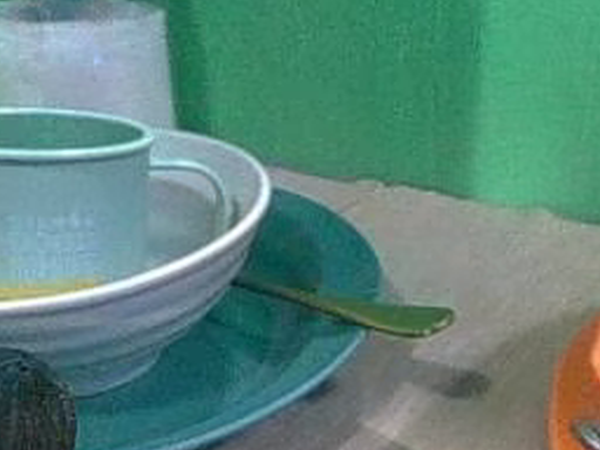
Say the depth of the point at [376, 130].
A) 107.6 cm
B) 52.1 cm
B
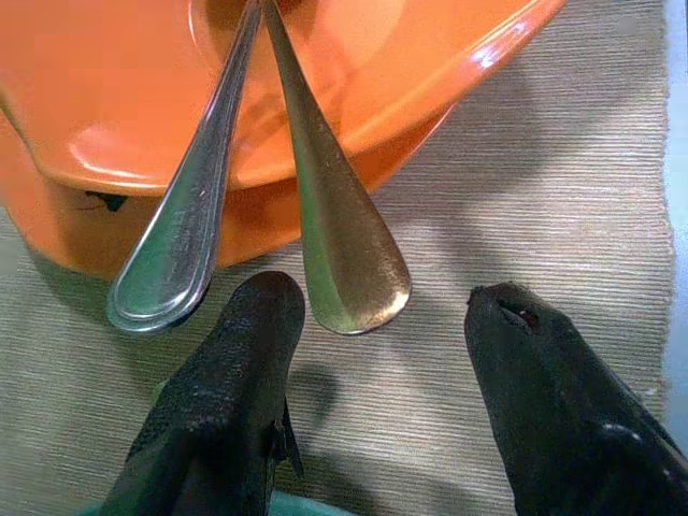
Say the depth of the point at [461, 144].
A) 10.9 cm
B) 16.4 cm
B
